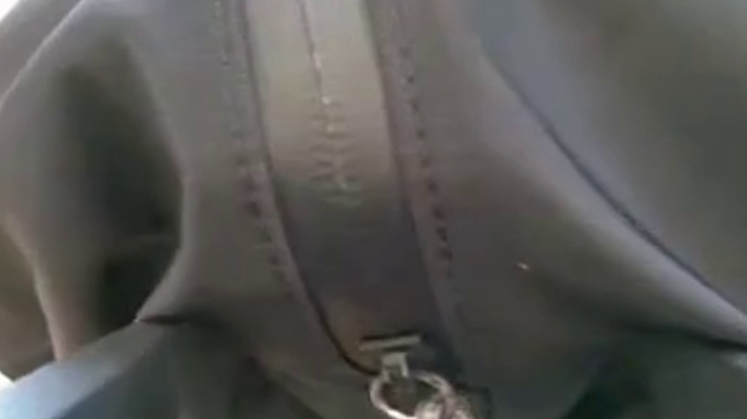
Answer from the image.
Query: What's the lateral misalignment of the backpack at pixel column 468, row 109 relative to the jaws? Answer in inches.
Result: 0.1 inches to the right, approximately.
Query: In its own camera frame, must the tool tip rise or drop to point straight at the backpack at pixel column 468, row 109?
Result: Head up to aim at the backpack at pixel column 468, row 109.
